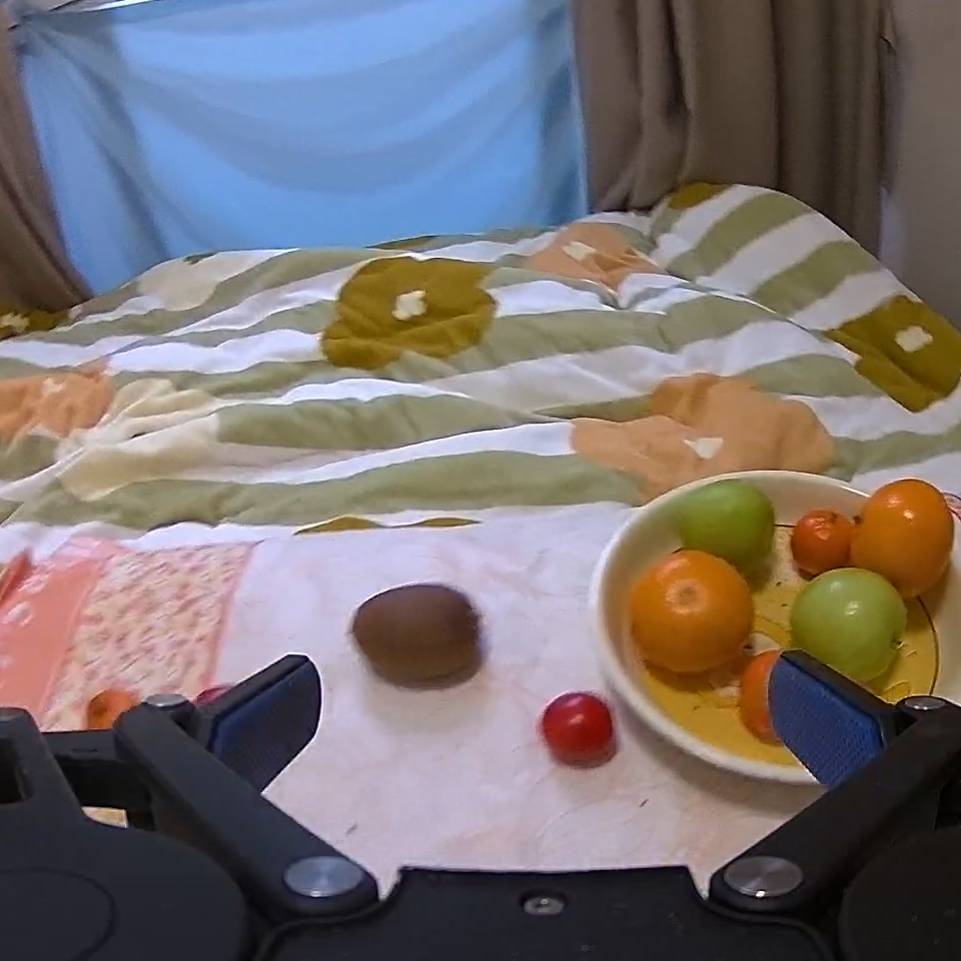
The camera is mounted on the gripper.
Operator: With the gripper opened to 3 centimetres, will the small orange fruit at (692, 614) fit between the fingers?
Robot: no
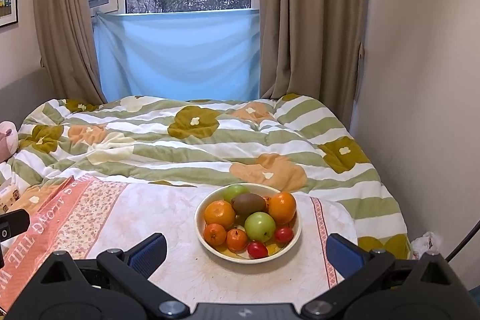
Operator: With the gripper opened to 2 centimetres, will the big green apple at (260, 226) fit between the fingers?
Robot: no
